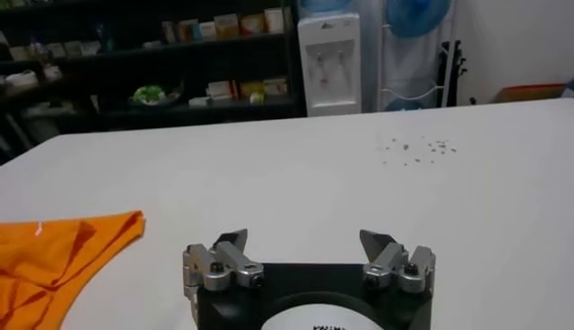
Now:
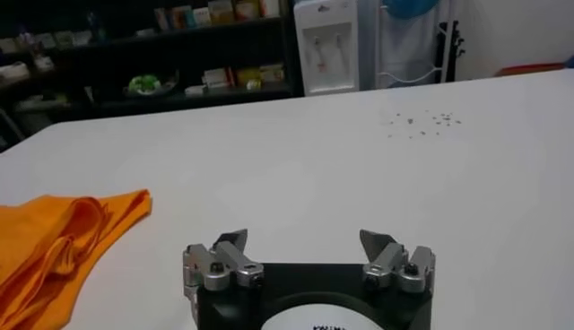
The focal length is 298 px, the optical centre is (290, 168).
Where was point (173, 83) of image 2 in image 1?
[178, 94]
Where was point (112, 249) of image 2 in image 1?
[102, 272]
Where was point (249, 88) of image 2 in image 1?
[252, 101]
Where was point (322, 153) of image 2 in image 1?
[316, 178]
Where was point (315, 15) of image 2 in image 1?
[318, 32]
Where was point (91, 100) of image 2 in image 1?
[96, 109]
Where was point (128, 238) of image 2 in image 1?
[118, 261]
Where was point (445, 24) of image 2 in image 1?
[447, 44]
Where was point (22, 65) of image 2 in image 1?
[32, 74]
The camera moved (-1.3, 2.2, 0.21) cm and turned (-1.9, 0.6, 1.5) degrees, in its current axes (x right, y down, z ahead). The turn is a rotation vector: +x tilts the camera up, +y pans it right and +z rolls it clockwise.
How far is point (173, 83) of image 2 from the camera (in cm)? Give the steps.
Same point in image 1: (178, 94)
Lens distortion: small
With the camera's turn undone = (178, 94) rotated by (1.9, -0.6, -1.5) degrees = (171, 86)
Disparity in y = 86 - 83 = 3 px, too small to triangulate
Depth ≈ 194.9 cm
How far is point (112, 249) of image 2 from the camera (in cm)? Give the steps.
Same point in image 1: (102, 272)
Lens distortion: small
With the camera's turn undone = (102, 272) rotated by (1.9, -0.6, -1.5) degrees = (102, 267)
Disparity in y = 267 - 249 = 18 px
Pixels from centre = 267 - 168 = 99 px
Depth = (focal length * move down - pixels from centre * move ahead) / disparity = (298 * 2.2 - 99 * 0.21) / 18 = (655.6 - 20.79) / 18 = 634.81 / 18 = 35.3 cm
